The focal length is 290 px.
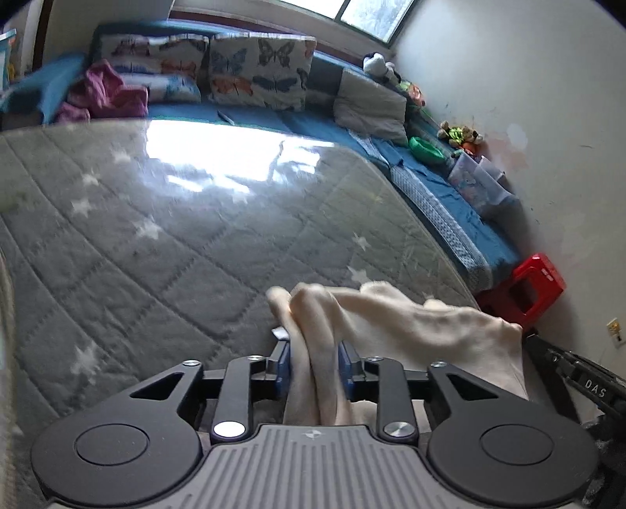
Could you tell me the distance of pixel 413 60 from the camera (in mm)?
2102

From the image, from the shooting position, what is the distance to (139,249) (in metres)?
0.207

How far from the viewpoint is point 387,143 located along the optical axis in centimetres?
174.0

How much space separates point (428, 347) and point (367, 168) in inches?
14.05

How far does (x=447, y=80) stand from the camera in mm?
1879

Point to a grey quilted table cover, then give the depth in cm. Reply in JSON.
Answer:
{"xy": [156, 242], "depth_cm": 21.8}

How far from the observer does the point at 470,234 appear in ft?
4.481

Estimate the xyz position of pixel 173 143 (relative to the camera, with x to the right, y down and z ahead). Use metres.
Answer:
(-0.181, -0.170, 0.316)

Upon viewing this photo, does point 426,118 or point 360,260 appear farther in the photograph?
point 426,118

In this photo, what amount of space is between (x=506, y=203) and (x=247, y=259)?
1888 mm

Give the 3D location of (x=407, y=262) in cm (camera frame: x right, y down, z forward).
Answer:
(11.3, -1.5, 34.5)

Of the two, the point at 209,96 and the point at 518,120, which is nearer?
the point at 209,96

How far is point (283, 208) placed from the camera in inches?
12.38

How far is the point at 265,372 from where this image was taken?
108 millimetres

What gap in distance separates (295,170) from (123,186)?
224 millimetres

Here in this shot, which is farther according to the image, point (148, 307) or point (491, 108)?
point (491, 108)

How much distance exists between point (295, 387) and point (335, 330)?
5.3 centimetres

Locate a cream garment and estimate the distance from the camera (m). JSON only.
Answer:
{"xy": [392, 313], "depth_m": 0.222}

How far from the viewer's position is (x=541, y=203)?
4.771 feet
